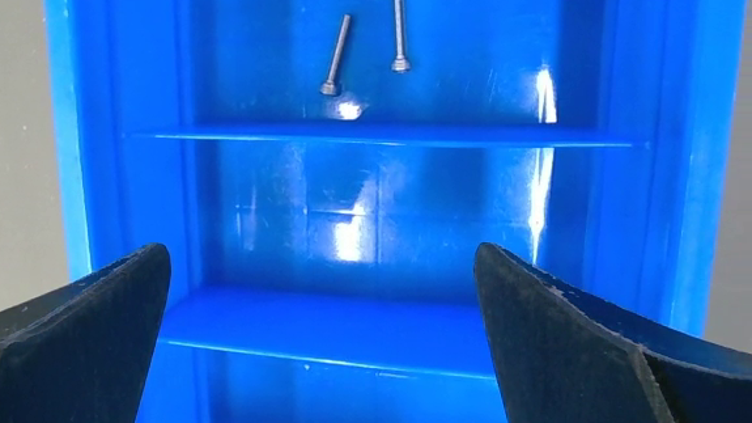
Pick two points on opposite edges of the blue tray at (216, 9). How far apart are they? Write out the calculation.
Actual span ≈ 19.9 cm
Edges: (62, 179), (722, 179)
Apparent span = 722 - 62 = 660 px
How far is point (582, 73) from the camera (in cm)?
20.6
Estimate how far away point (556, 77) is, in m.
0.209
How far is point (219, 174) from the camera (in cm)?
24.9
